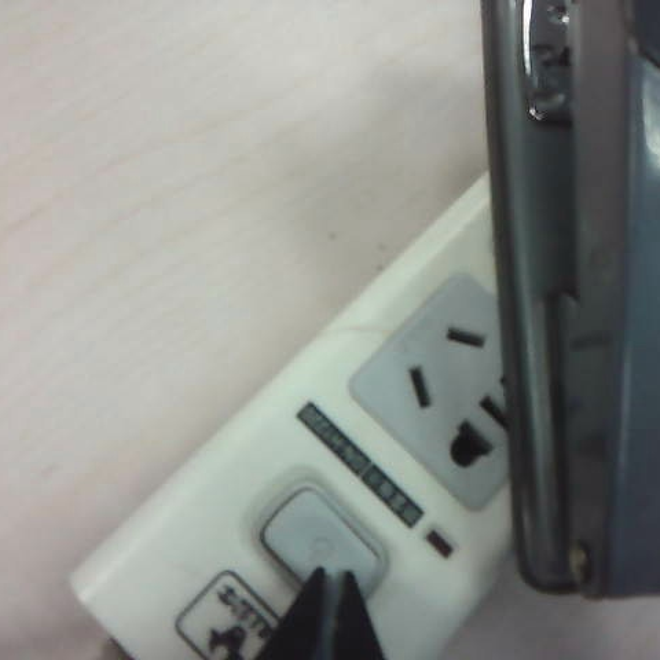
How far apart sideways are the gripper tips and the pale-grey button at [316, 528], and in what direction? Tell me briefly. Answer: Approximately 0.4 centimeters to the left.
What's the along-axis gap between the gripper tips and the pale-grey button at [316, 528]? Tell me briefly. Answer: That'd be 1.4 centimeters.
